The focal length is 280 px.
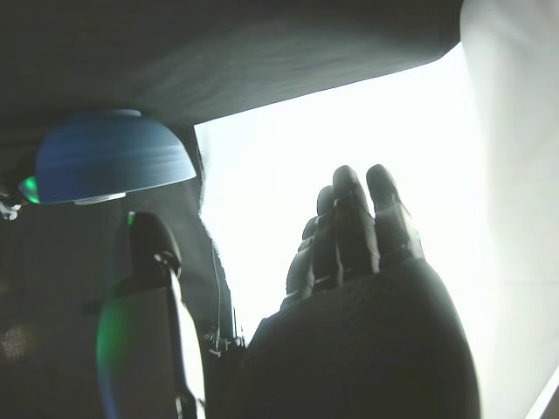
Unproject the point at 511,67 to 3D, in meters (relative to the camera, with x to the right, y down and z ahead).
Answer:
(0.157, -0.106, 0.193)

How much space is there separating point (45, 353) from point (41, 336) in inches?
1.58

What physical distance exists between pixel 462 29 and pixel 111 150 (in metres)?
0.288

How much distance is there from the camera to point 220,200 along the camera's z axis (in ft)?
1.668

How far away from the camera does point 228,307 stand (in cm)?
61.3

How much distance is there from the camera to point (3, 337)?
532mm

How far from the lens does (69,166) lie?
201mm

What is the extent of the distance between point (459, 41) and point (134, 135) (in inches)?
10.76

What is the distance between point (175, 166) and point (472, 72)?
0.261 meters

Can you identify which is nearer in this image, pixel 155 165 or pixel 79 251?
pixel 155 165

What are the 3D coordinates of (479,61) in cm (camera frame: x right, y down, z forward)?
(14.2, -11.8, 20.7)

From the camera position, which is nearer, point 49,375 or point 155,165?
point 155,165

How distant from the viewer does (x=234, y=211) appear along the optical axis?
0.507m

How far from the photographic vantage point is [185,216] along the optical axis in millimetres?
692

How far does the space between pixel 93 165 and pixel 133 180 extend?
2.9 cm

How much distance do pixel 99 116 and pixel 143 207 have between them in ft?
1.637

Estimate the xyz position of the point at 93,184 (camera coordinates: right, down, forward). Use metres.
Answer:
(-0.154, -0.021, 0.203)

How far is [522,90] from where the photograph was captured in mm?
193

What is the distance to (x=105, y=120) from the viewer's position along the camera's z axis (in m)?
0.214

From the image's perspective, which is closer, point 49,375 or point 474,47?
point 474,47

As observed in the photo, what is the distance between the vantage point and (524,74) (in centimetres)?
18.9
